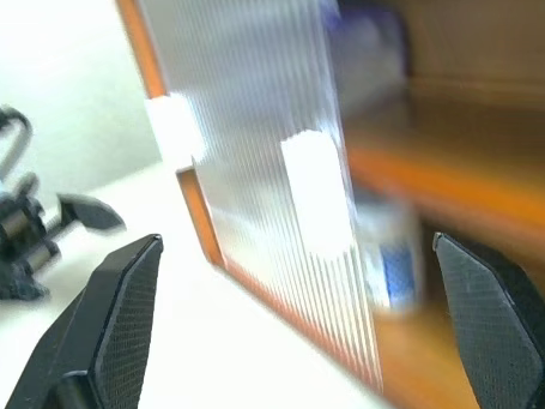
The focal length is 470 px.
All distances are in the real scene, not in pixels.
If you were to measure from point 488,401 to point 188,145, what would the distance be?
33.8 centimetres

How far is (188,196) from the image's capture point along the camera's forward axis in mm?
417

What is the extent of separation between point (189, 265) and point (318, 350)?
180 mm

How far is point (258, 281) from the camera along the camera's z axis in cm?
39.5

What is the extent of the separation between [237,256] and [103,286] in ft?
1.094

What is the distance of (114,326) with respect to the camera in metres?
0.074

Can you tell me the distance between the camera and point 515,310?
78mm

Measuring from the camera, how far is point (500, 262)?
0.297 feet

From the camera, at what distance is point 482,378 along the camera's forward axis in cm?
8.7

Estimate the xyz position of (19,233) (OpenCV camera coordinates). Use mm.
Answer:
(-212, 24, 387)

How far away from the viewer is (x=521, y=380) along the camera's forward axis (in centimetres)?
7.3

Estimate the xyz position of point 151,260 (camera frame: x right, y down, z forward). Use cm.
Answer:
(-2.6, 1.2, 10.2)

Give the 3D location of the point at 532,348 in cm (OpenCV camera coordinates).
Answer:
(4.0, 2.2, 7.1)

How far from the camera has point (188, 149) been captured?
0.395m

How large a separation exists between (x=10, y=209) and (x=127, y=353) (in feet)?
1.188

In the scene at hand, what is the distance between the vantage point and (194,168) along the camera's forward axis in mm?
408
